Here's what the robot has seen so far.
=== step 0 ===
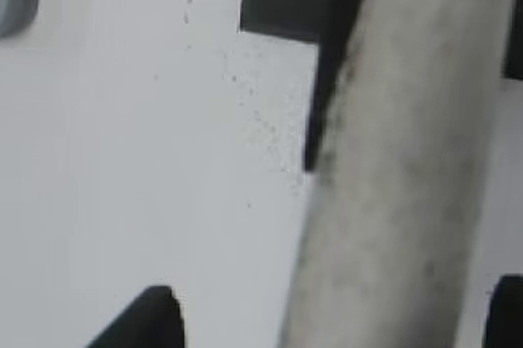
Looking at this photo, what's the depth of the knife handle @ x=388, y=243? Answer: 7.2 cm.
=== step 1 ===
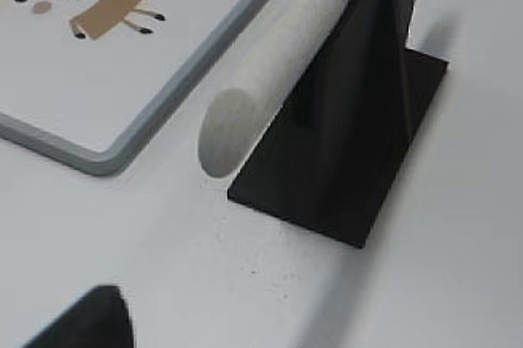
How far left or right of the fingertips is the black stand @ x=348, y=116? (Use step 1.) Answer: 1.2 cm to the right.
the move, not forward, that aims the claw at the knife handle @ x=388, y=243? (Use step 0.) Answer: 0.4 cm to the right / 3.8 cm up.
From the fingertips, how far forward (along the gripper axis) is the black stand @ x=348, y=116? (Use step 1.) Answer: 27.4 cm.
